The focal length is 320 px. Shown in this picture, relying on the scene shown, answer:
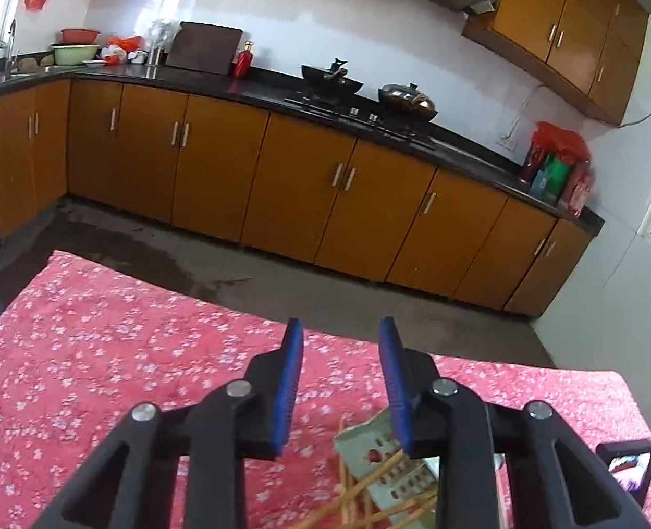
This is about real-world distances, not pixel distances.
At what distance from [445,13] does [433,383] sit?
80.97 inches

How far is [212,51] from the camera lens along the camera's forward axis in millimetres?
1453

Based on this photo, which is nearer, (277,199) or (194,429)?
(194,429)

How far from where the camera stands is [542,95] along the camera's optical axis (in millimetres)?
1537

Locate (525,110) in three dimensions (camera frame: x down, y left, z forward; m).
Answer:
(-0.998, -1.298, 1.610)

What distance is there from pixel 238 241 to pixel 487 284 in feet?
4.509

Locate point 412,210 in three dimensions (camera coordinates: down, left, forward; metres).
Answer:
(-0.248, -0.400, 1.434)

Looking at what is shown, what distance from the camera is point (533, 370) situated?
48.7 cm

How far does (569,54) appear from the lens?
1.072m

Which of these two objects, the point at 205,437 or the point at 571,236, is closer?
the point at 205,437

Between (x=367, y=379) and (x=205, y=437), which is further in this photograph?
(x=367, y=379)

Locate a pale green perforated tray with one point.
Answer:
[395, 478]

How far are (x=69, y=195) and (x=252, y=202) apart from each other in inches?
49.65

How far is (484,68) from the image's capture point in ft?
4.921

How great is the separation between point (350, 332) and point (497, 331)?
3.172ft

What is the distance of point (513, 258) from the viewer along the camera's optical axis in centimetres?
155.7

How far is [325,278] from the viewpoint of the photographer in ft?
5.493

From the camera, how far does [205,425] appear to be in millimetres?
67
